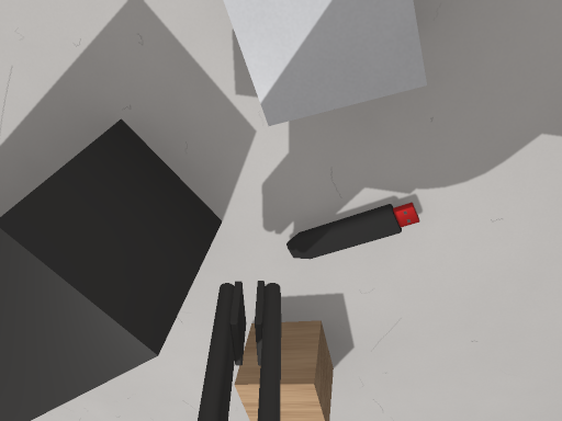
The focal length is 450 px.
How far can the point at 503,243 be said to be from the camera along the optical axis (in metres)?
0.16

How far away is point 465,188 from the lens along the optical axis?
14.9cm

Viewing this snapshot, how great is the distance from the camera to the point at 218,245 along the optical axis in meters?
0.18

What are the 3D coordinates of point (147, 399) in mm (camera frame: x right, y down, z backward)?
(-75, 106, -250)

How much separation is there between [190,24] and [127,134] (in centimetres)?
4.4

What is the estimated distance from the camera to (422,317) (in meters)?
0.18

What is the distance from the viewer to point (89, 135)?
0.16m

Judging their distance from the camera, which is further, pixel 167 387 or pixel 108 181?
pixel 167 387

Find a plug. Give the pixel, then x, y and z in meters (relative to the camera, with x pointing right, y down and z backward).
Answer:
(352,230), at (0.026, 0.007, -0.159)

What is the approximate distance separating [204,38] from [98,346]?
3.74 inches

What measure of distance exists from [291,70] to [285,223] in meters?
0.08

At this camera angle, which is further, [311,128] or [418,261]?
[418,261]

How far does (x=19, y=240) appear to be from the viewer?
105mm

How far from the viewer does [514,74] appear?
5.02 inches

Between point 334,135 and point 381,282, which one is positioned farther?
point 381,282

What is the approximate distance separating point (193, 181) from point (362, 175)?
0.203 feet

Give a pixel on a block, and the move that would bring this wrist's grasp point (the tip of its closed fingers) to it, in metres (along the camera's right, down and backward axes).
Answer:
[298, 373], offset (0.017, 0.032, -0.022)

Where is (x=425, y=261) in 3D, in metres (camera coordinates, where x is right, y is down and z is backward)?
(0.055, 0.019, -0.168)

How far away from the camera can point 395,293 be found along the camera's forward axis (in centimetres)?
17.9
